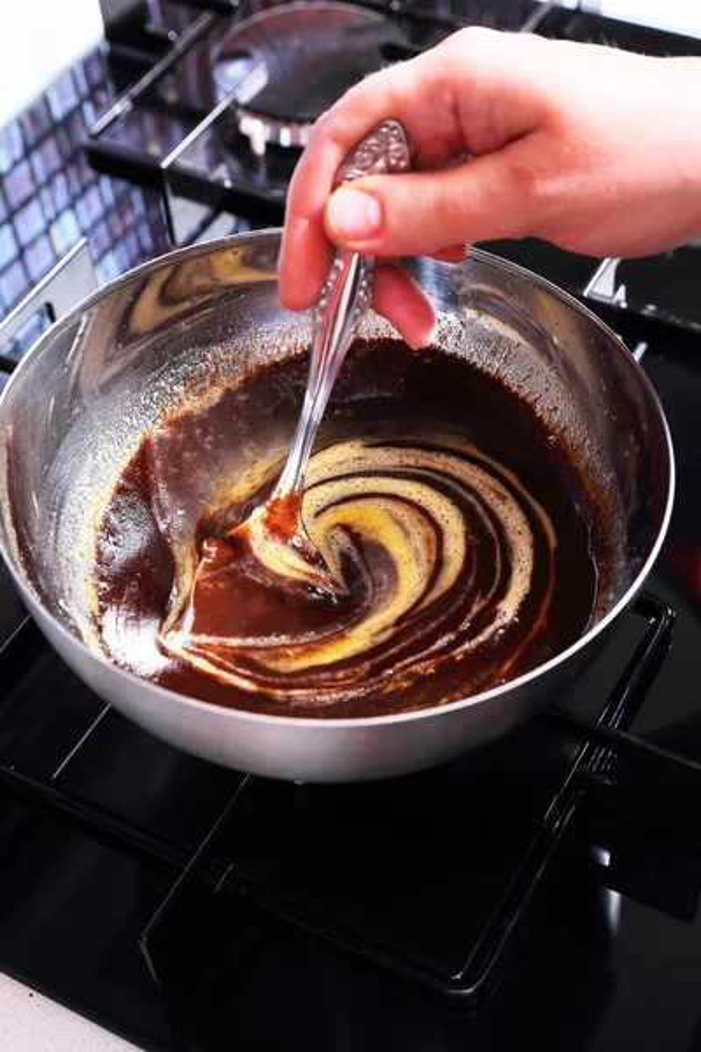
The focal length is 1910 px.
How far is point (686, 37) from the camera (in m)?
0.80
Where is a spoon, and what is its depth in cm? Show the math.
Position in the image: (325, 363)
Opposite edges: (276, 570), (384, 121)
Size in the image = √((384 − 276)² + (570 − 121)²) = 462 px
True size ≈ 14.5 cm
Depth = focal length × true size ÷ size in the image = 1910 × 14.5 ÷ 462 = 59.9 cm
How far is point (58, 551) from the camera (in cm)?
61.5
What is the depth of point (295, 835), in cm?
58.1
